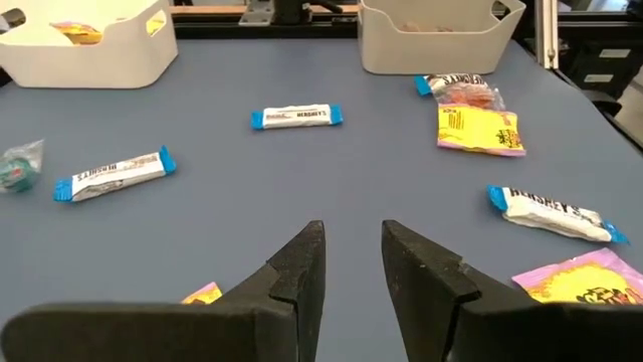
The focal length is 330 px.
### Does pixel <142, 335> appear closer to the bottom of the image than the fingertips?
yes

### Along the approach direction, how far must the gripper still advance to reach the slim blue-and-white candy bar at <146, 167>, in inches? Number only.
6.8

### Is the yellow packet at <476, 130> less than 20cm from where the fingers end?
no

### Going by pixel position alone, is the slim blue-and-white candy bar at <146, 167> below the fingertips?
no

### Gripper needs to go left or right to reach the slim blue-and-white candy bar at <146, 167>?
left

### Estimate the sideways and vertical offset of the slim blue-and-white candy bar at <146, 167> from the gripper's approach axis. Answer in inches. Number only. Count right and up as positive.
[-6.5, -1.1]

